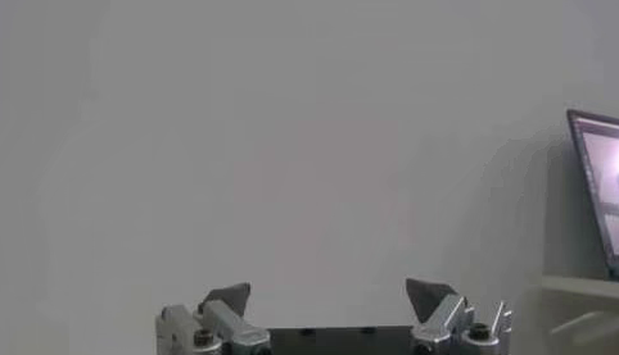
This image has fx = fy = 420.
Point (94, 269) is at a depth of 0.488 metres.
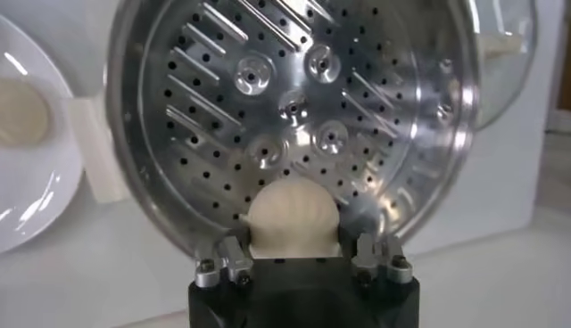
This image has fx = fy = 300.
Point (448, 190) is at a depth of 0.276 metres.
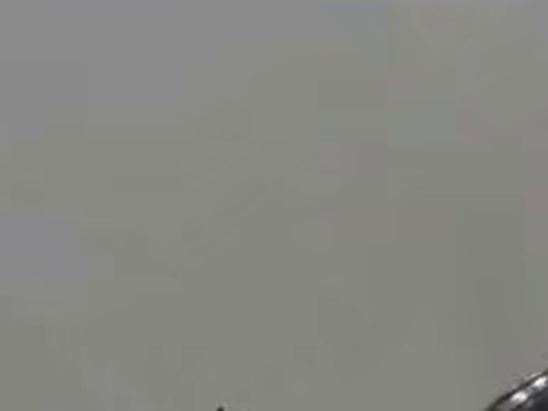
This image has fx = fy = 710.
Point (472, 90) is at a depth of 0.644 metres.
